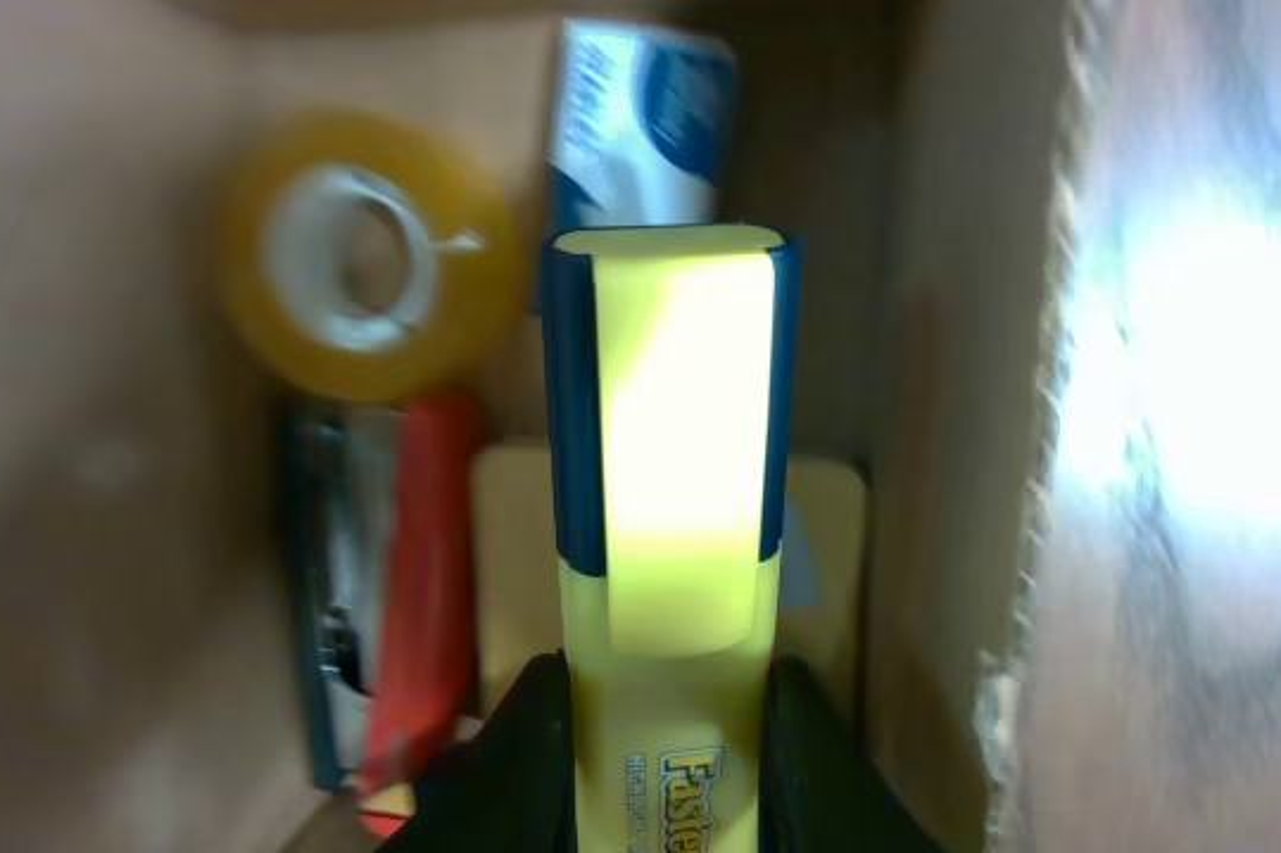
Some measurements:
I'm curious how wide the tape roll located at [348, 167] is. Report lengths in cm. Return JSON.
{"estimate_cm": 5.7}
